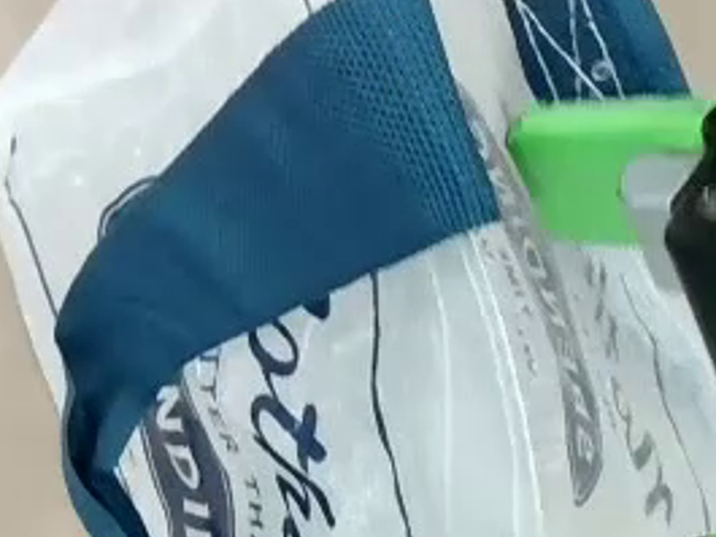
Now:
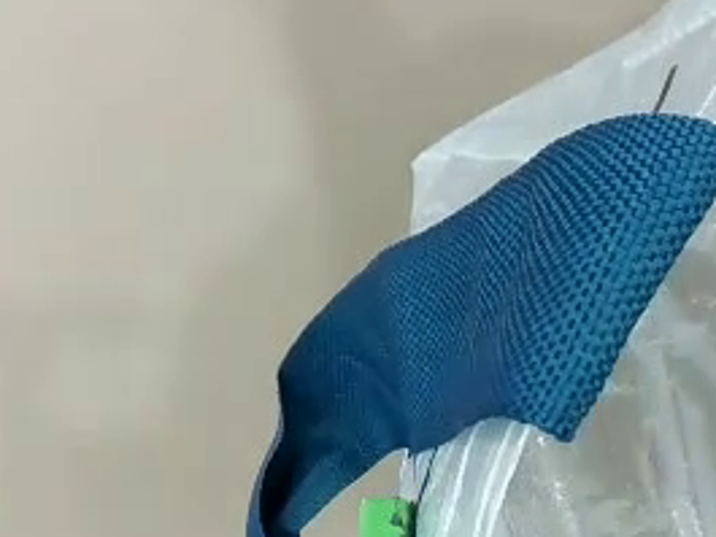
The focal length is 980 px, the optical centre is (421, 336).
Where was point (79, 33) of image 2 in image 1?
out of view
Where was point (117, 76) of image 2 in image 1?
out of view
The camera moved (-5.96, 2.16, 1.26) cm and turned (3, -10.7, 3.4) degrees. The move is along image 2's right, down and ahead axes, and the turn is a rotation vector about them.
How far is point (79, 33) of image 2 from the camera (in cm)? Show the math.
In image 1: out of view, so can't triangulate
Estimated depth ~ 39.2 cm
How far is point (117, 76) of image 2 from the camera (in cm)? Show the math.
In image 1: out of view, so can't triangulate
Estimated depth ~ 39.4 cm
